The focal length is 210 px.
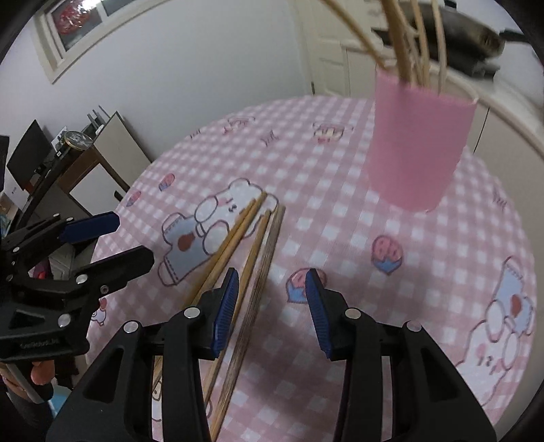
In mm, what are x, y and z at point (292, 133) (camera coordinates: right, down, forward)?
(28, -112, 253)

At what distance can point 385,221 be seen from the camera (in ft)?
0.51

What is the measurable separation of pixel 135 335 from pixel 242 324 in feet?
0.30

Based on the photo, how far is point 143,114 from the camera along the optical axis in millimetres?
1114

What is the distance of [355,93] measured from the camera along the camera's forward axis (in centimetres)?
45.6

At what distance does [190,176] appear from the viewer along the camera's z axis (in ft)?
0.83

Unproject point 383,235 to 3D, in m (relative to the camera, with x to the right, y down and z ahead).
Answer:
(0.088, 0.011, 0.149)

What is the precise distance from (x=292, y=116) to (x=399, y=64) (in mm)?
219

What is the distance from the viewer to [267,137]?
0.26m

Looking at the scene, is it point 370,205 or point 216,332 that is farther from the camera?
point 370,205

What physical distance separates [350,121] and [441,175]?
165 millimetres

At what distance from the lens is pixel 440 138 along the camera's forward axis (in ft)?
0.30

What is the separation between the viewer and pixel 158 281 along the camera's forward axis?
17.5 centimetres

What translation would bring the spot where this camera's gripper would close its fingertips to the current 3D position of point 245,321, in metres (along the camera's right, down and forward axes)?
(-0.020, 0.035, 0.009)

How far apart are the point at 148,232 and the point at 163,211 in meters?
0.03

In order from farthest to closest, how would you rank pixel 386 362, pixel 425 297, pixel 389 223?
pixel 389 223 > pixel 425 297 > pixel 386 362

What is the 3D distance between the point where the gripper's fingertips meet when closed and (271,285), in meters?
0.02

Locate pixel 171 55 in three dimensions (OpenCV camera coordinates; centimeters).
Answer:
(-63.2, -105.3, 91.6)

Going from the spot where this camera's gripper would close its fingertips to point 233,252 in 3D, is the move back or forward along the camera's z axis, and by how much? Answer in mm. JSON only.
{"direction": "forward", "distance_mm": 44}

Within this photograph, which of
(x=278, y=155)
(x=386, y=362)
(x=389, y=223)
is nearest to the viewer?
(x=386, y=362)

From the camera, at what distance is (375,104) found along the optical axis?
12.5cm

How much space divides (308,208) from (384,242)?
0.233 feet

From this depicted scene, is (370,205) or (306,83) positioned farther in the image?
(306,83)

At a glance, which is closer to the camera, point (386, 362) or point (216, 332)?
point (216, 332)

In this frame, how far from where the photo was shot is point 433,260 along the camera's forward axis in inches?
4.91

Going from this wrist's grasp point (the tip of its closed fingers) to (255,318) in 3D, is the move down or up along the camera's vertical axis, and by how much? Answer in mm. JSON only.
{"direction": "down", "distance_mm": 32}

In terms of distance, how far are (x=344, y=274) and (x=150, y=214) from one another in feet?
0.75
